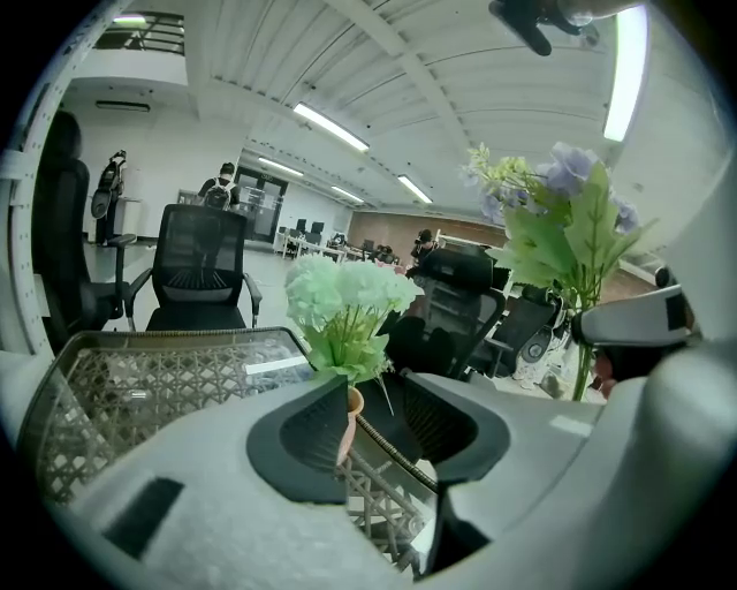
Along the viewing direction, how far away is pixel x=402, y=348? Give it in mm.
It's roughly 739 millimeters from the lens.
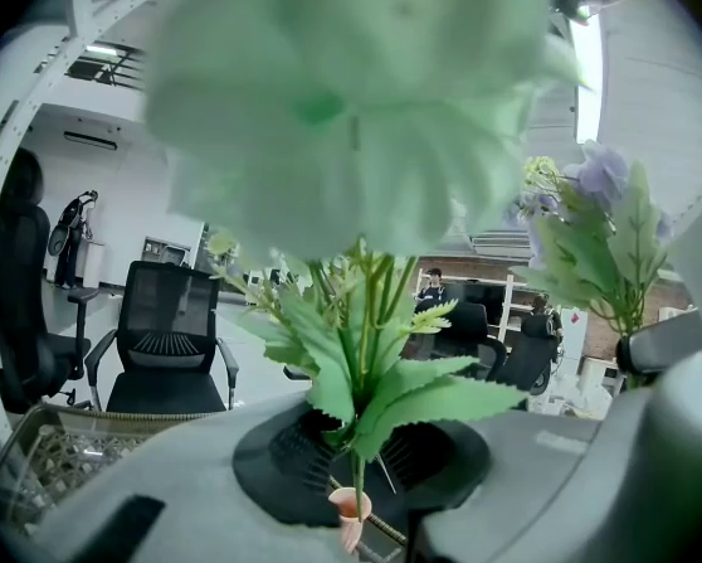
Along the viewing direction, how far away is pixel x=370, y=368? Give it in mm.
It's roughly 88 millimeters from the lens.
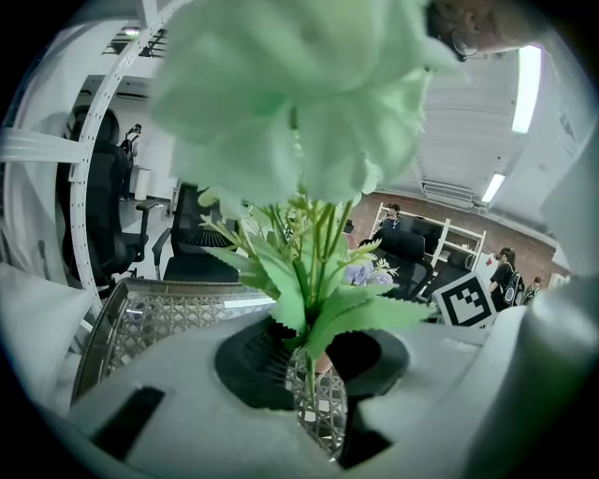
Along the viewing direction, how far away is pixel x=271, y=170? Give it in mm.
It's roughly 56 millimeters from the lens.
